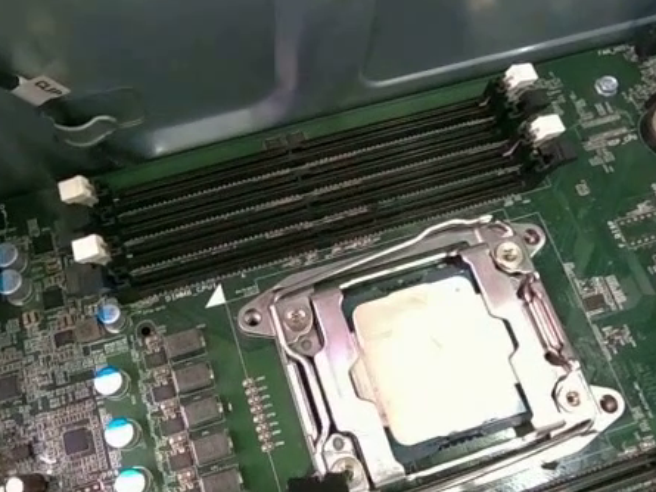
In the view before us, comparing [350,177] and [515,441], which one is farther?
[350,177]

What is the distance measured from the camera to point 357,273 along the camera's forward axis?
183 millimetres

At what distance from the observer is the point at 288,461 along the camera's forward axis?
0.536 ft

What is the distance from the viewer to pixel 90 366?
168 mm

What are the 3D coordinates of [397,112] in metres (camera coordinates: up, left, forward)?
(0.046, -0.024, 0.207)

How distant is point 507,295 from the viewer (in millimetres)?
181

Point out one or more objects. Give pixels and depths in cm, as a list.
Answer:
- chip [442, 355]: 17.1 cm

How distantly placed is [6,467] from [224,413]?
0.063 meters

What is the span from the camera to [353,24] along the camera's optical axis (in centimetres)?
17.3

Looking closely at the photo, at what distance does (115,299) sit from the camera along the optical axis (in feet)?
0.554

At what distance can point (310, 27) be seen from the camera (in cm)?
16.8

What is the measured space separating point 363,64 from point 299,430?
0.116 metres

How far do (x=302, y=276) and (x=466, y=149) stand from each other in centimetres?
7.3

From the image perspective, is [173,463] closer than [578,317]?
Yes

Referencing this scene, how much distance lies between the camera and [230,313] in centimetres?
17.8

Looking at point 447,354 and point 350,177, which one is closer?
point 447,354

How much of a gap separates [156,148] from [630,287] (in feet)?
0.527

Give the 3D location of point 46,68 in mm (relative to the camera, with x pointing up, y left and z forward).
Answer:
(46, 73, 149)
